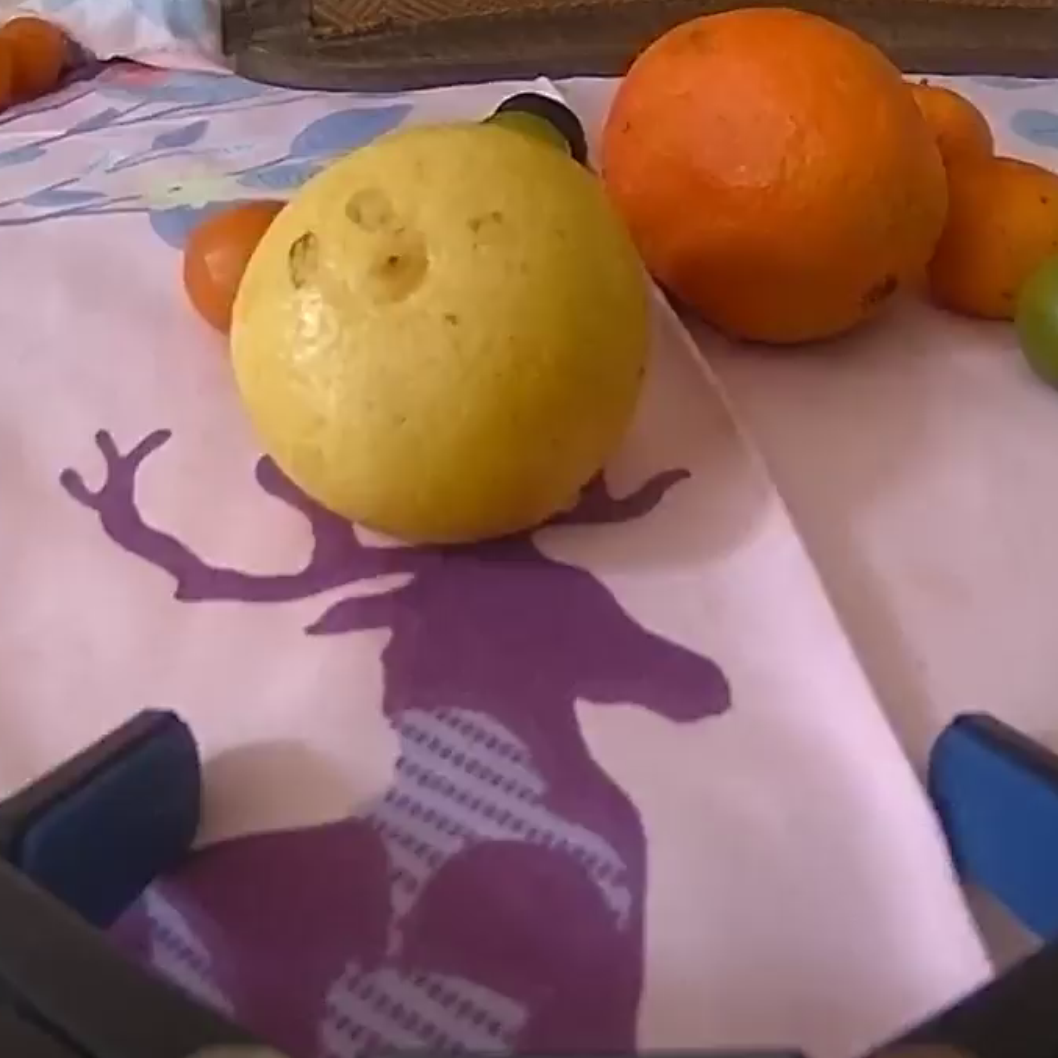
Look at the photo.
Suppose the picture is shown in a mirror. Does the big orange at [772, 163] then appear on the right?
No.
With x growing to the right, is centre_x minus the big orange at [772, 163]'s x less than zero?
Yes.
